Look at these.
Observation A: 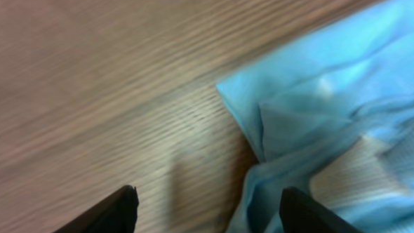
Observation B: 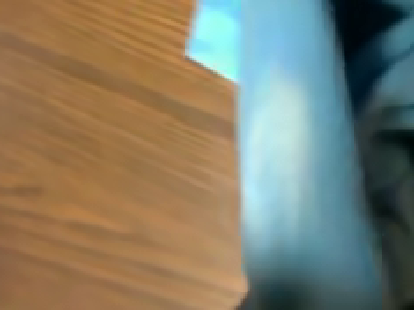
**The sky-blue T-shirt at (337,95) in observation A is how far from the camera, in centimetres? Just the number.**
13.9

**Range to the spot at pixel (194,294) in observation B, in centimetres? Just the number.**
34.4

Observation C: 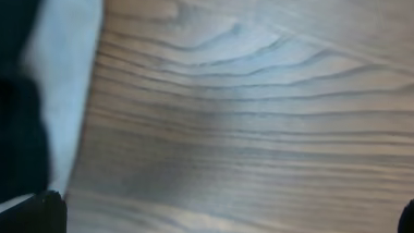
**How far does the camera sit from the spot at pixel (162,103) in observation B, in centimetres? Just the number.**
29.8

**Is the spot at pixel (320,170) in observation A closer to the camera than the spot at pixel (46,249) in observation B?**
Yes

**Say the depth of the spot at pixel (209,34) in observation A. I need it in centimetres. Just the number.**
15.1

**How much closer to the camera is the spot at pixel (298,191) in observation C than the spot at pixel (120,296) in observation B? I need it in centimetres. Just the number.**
13.6

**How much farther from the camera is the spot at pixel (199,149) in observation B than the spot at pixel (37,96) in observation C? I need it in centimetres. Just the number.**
11.1

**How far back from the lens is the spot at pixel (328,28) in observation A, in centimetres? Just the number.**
14.2

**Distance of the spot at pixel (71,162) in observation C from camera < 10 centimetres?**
No

